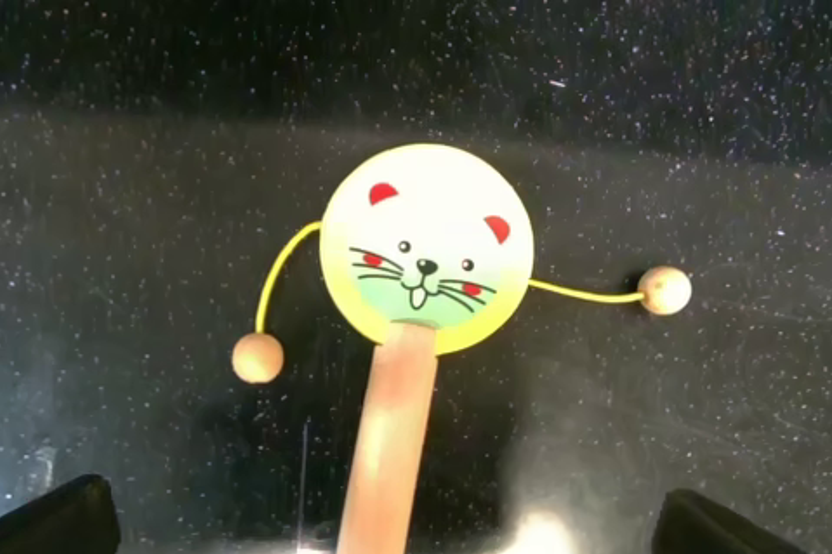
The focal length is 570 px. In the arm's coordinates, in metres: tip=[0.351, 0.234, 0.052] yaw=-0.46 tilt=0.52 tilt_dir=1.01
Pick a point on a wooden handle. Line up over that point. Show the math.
Wooden handle: at (402, 372)
Where the gripper would land: (381, 461)
Offset right in the picture ≈ 0.004 m
Offset up in the picture ≈ 0.020 m
Picture right, in the arm's axes = (cos(yaw), sin(yaw)) = (cos(-0.46), sin(-0.46)) = (0.896, -0.444)
Picture up, in the arm's axes = (-sin(yaw), cos(yaw)) = (0.444, 0.896)
Move = offset right · picture right + offset up · picture up = 0.004 · (0.896, -0.444) + 0.020 · (0.444, 0.896) = (0.012, 0.016) m
New position = tip + move = (0.351, 0.234) + (0.012, 0.016) = (0.363, 0.250) m
Length of the move = √(0.012² + 0.016²) = 0.02000 m
Lined up before moving (within 0.02 m)? 0.02000 ≥ 0.02, so no
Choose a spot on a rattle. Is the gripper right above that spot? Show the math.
Rattle: at (426, 226)
Where the gripper would land: (381, 461)
Offset right in the picture ≈ 0.009 m
Offset up in the picture ≈ 0.052 m
Picture right, in the arm's axes = (cos(yaw), sin(yaw)) = (cos(-0.46), sin(-0.46)) = (0.896, -0.444)
Picture up, in the arm's axes = (-sin(yaw), cos(yaw)) = (0.444, 0.896)
Move = offset right · picture right + offset up · picture up = 0.009 · (0.896, -0.444) + 0.052 · (0.444, 0.896) = (0.031, 0.043) m
New position = tip + move = (0.351, 0.234) + (0.031, 0.043) = (0.382, 0.277) m
Length of the move = √(0.031² + 0.043²) = 0.053 m
Lined up (within 0.02 m)? 0.053 ≥ 0.02, so no
